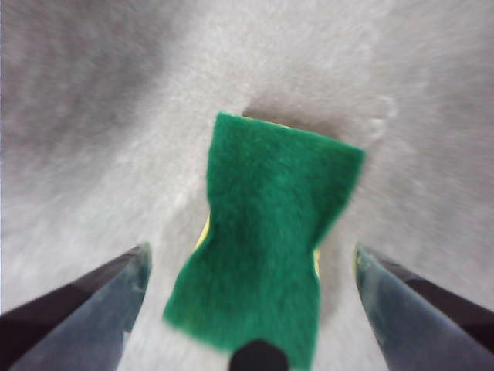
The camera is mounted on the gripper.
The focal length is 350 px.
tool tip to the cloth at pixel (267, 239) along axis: 15 mm.
